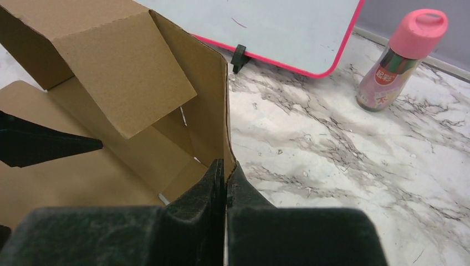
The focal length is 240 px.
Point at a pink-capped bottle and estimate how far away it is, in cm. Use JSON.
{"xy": [422, 29], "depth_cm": 23.8}
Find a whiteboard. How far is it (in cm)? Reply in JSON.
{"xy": [292, 32], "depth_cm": 33.1}
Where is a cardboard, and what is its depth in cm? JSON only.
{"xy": [129, 74], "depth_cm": 13.5}
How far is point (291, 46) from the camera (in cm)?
33.6
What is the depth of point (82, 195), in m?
0.276
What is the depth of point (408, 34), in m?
0.244
